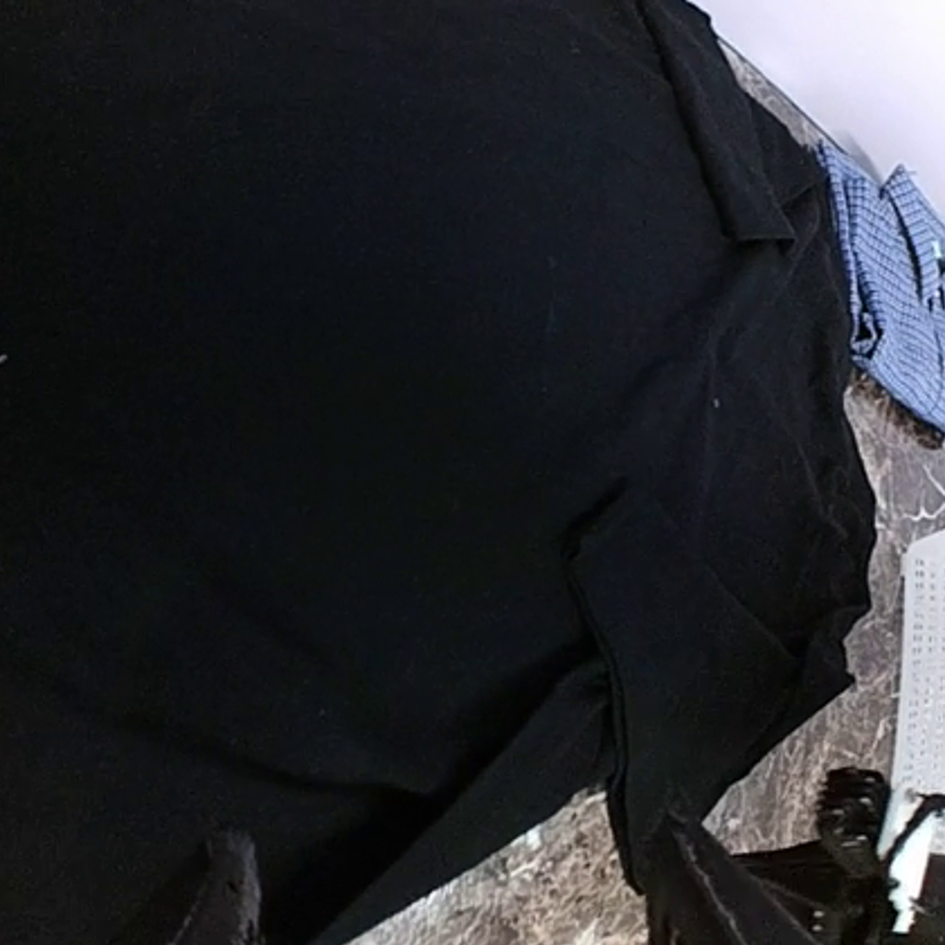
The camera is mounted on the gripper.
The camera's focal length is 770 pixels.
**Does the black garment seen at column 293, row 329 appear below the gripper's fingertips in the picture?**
no

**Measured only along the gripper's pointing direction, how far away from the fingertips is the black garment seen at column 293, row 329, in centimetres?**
19.2

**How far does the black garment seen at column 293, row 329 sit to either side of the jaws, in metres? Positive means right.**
-0.053

